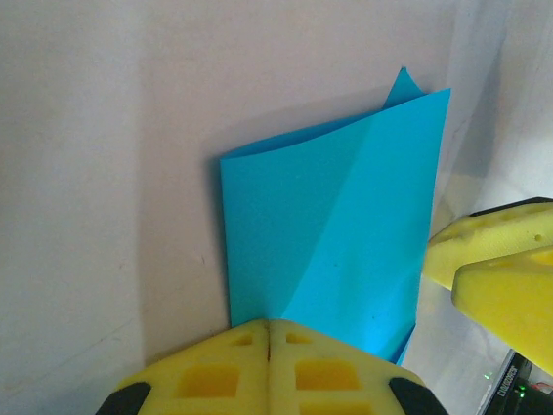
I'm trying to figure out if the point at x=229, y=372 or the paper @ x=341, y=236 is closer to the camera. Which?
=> point at x=229, y=372
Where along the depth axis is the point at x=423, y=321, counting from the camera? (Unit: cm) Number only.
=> 18.0
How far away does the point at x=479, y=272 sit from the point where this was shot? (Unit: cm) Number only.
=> 12.4
